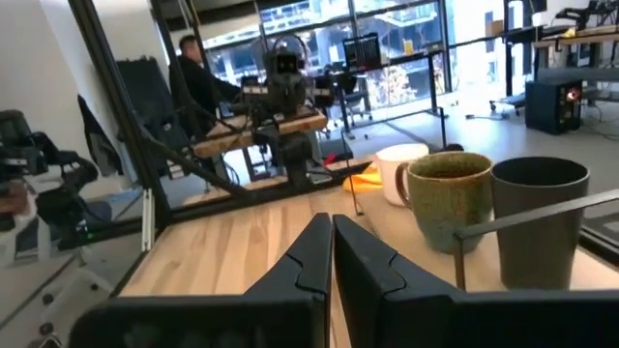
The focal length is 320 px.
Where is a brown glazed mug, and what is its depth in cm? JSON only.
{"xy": [452, 197], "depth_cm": 37.0}
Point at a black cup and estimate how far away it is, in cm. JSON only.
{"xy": [541, 217], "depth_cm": 22.1}
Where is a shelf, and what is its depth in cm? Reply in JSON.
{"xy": [484, 229], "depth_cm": 22.2}
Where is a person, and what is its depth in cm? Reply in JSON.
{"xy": [198, 81], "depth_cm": 241.9}
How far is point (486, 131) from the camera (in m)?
3.459
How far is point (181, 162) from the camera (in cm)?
77.8
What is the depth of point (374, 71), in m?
4.237
